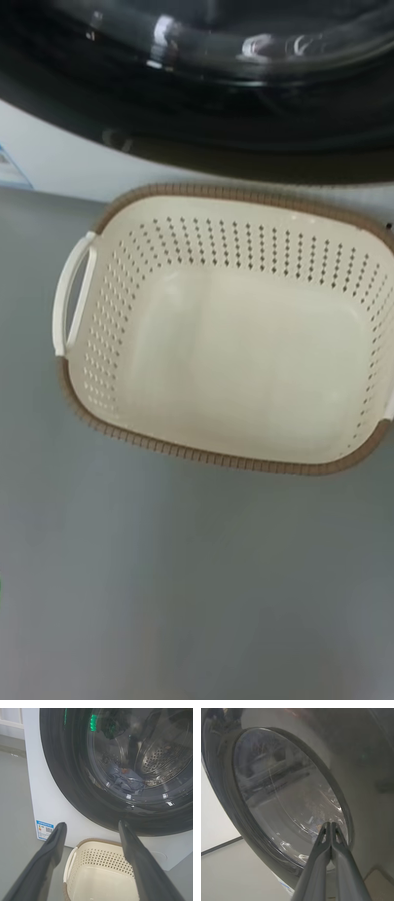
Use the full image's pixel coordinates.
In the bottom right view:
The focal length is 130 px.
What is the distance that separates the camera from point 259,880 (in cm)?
82.5

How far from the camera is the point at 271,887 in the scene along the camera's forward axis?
731mm

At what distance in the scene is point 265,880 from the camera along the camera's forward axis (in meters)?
0.800

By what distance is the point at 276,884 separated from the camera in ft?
2.391

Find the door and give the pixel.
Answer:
(383, 788)

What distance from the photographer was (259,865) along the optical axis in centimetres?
93.9
